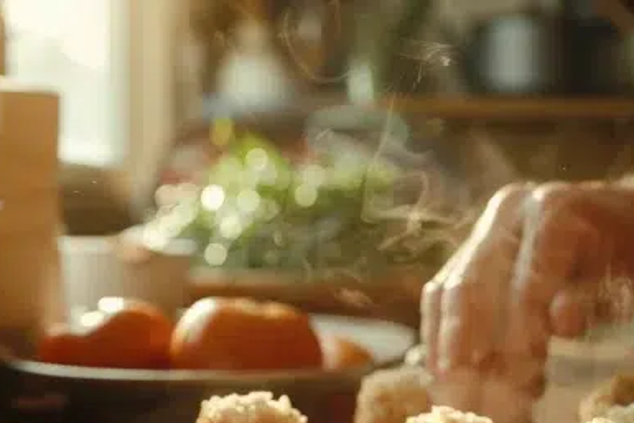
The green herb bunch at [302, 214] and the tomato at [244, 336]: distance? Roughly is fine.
About 2 feet.
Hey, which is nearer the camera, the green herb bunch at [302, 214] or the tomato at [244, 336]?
The tomato.
